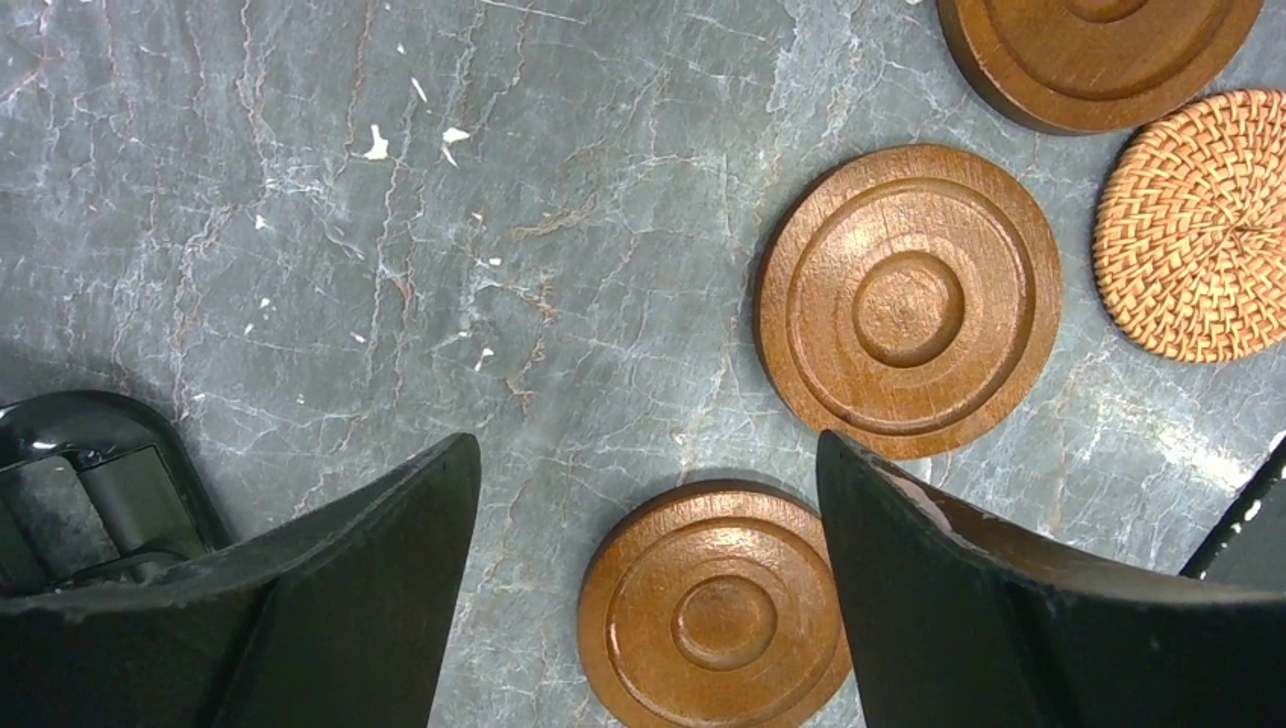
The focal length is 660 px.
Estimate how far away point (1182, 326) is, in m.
0.242
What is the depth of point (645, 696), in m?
0.248
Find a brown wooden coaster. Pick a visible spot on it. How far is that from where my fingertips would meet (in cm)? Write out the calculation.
Where the fingertips would meet: pixel (644, 448), depth ~ 14.9 cm
Brown wooden coaster: pixel (1083, 67), depth ~ 21.7 cm
Forward = object depth - fingertip depth = 21.7 - 14.9 = 6.8 cm
Right of the fingertips ~ 14.6 cm
Down from the fingertips ~ -11.8 cm
Distance = sqrt(forward**2 + right**2 + down**2) = sqrt(6.8**2 + 14.6**2 + (-11.8)**2) = 20.0 cm
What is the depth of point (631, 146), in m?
0.218
